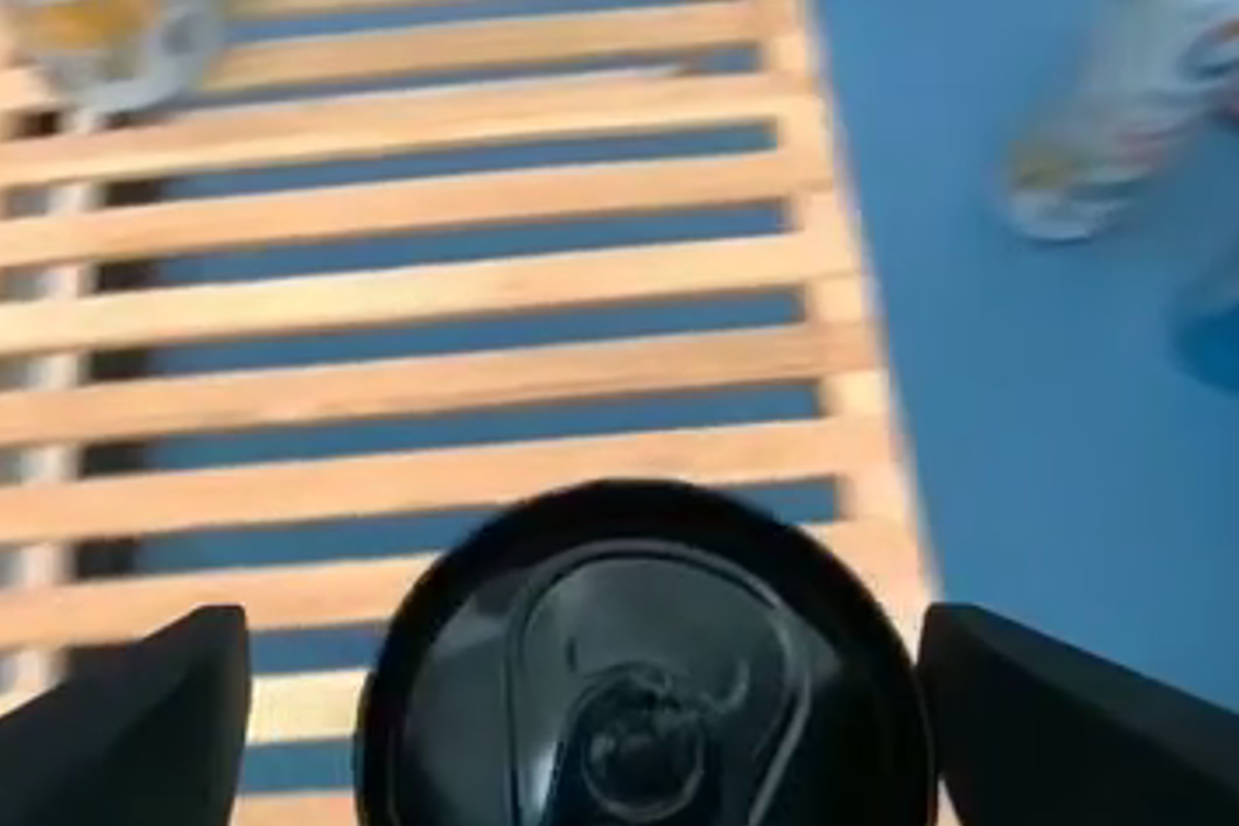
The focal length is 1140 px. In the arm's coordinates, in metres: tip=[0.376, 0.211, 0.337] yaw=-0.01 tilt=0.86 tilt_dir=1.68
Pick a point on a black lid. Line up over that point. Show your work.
Black lid: pixel (645, 761)
Going straight down, the gripper lands at: (583, 655)
Gap right in the picture ≈ 0.005 m
Gap up in the picture ≈ -0.012 m
Picture right, in the arm's axes = (cos(yaw), sin(yaw)) = (cos(-0.01), sin(-0.01)) = (1.000, -0.010)
Picture up, in the arm's axes = (-sin(yaw), cos(yaw)) = (0.010, 1.000)
Move = gap right · picture right + gap up · picture up = 0.005 · (1.000, -0.010) + (-0.012) · (0.010, 1.000) = (0.005, -0.012) m
Target = tip + move = (0.376, 0.211) + (0.005, -0.012) = (0.381, 0.199) m
Distance to move = √(0.005² + (-0.012)²) = 0.013 m
Lined up to begin with (within 0.02 m)? 0.013 < 0.02, so yes
